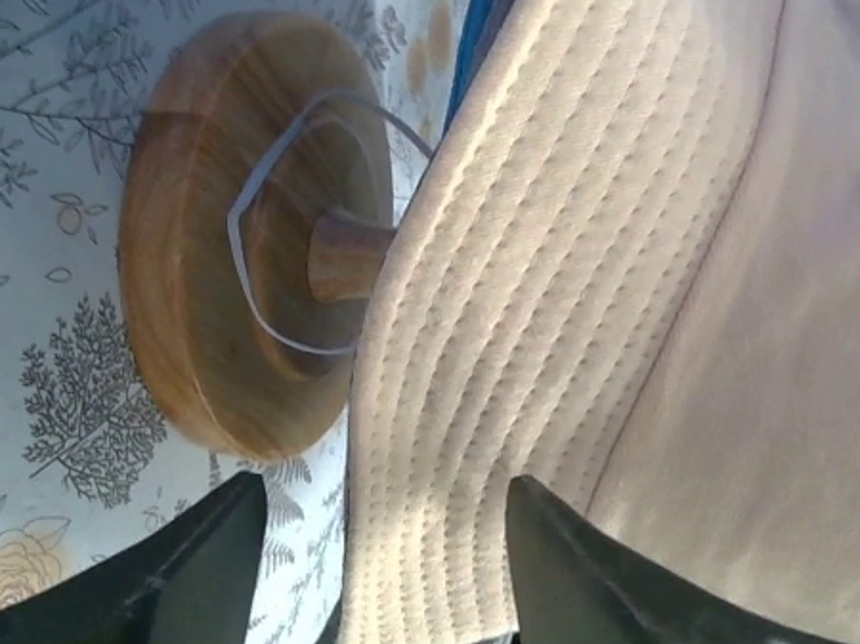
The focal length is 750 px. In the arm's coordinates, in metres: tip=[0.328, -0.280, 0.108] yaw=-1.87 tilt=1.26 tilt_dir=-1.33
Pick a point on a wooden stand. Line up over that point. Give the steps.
Wooden stand: pixel (249, 396)
Where the gripper would land: (382, 485)
Offset right in the picture ≈ 0.070 m (measured in the arm's xy plane; from this camera angle, the point appears left of the landing spot)
Offset up in the picture ≈ -0.016 m (measured in the arm's xy plane; from this camera angle, the point appears above the landing spot)
Picture right, in the arm's axes = (cos(yaw), sin(yaw)) = (cos(-1.87), sin(-1.87)) = (-0.295, -0.956)
Picture up, in the arm's axes = (-sin(yaw), cos(yaw)) = (0.956, -0.295)
Move = offset right × picture right + offset up × picture up = 0.070 × (-0.295, -0.956) + (-0.016) × (0.956, -0.295) = (-0.036, -0.062) m
New position = tip + move = (0.328, -0.280) + (-0.036, -0.062) = (0.292, -0.342) m
Length of the move = √((-0.036)² + (-0.062)²) = 0.072 m
Lined up already (within 0.02 m)? 0.072 ≥ 0.02, so no
